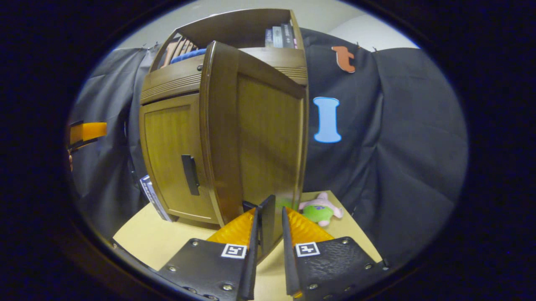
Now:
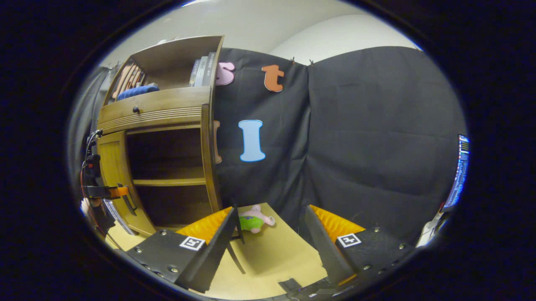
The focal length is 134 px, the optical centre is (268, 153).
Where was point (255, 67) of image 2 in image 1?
[324, 46]
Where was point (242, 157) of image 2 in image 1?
[316, 136]
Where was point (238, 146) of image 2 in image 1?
[313, 124]
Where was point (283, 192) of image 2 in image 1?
[349, 181]
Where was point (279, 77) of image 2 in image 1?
[350, 58]
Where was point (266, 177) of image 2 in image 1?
[336, 162]
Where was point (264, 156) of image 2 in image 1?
[340, 138]
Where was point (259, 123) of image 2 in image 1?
[336, 101]
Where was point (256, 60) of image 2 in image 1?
[323, 39]
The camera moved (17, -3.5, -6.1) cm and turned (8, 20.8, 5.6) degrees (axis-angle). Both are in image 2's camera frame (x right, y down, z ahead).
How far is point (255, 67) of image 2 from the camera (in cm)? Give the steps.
In image 1: (324, 46)
Lens distortion: too large to triangulate
Depth by eye ≈ 87.4 cm
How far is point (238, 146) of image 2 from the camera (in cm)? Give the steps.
In image 1: (313, 124)
Lens distortion: too large to triangulate
Depth by eye ≈ 90.1 cm
